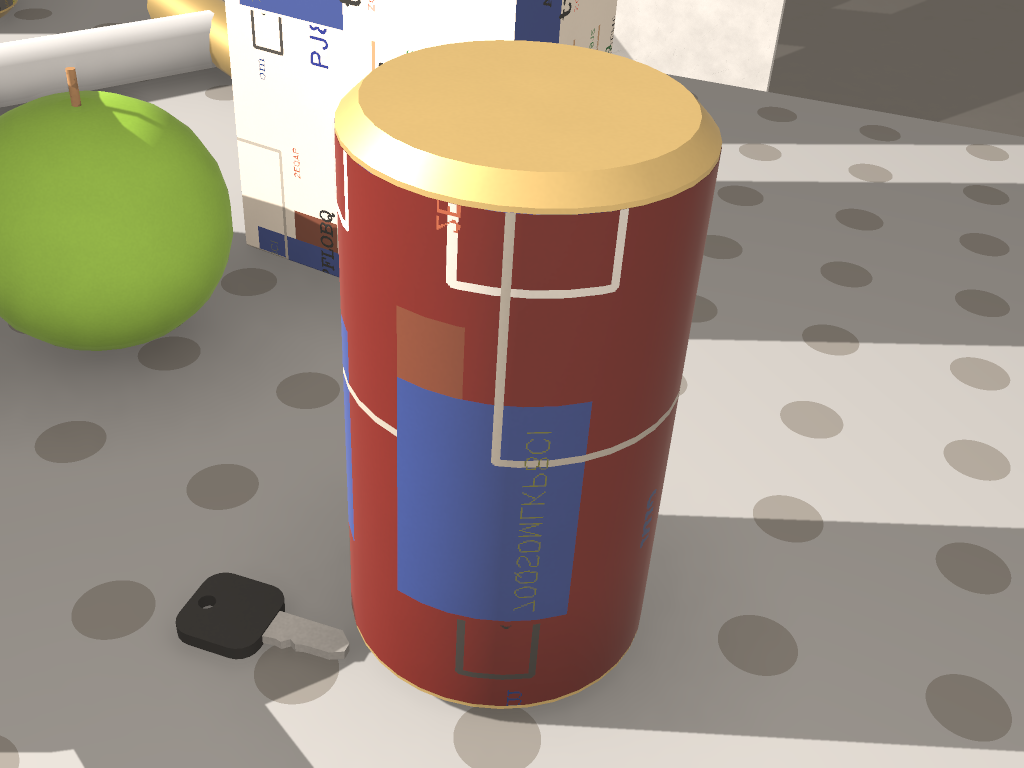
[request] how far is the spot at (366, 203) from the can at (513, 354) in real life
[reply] 3.4 centimetres
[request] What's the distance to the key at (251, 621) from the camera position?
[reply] 25.1 centimetres
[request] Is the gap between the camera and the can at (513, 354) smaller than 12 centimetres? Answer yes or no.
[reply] no
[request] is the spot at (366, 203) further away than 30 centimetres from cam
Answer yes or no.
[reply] no
